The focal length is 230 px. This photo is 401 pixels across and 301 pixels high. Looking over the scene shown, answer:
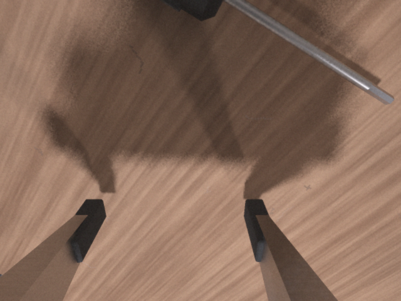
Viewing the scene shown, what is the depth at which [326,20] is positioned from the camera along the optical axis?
78mm

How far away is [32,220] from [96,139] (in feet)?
0.207

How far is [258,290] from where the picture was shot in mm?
138

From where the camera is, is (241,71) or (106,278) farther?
(106,278)

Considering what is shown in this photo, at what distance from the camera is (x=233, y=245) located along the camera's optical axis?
123 mm

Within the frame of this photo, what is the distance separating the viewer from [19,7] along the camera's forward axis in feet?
0.264

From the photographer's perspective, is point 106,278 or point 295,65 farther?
point 106,278

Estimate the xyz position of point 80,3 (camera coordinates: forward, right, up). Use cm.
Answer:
(7.9, -4.1, 5.0)

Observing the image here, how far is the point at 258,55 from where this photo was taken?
0.274ft

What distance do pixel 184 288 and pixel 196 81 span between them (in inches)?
4.75

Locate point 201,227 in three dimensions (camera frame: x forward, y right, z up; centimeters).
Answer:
(11.9, 0.0, -3.9)

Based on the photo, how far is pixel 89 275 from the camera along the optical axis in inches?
5.47

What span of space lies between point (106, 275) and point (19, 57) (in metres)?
0.121

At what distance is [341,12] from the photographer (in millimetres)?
77

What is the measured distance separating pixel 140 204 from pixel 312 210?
0.083m

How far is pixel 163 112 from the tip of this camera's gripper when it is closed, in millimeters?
41

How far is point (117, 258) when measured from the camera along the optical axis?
0.431 ft

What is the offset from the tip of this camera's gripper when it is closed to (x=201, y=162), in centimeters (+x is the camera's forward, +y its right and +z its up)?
(0.2, 1.2, 2.0)

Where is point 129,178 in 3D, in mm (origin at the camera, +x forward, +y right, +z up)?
(108, -33, -13)

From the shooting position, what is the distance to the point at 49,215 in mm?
120

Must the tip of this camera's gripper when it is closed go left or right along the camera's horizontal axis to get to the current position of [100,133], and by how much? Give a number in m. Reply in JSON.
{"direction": "left", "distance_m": 0.031}

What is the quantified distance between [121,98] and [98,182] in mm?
43

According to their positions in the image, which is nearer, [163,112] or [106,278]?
[163,112]

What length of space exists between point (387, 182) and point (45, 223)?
0.552ft

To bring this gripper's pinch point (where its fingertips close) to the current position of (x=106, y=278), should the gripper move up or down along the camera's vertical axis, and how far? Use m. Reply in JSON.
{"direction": "down", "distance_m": 0.052}
